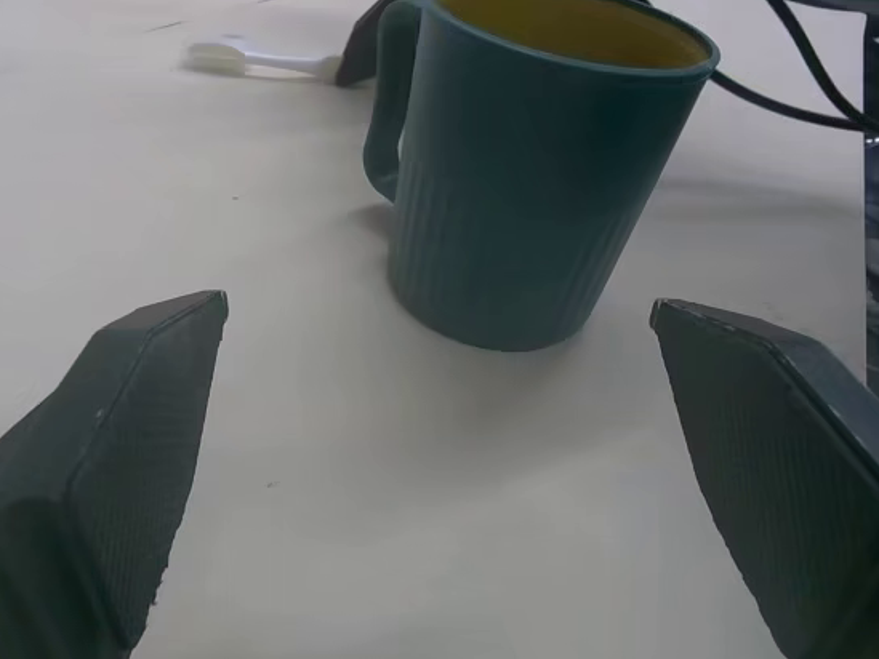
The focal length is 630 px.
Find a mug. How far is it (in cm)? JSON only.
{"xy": [535, 96], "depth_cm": 14.3}
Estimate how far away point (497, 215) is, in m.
0.162
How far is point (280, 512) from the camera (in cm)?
13.9
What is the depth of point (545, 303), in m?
0.178
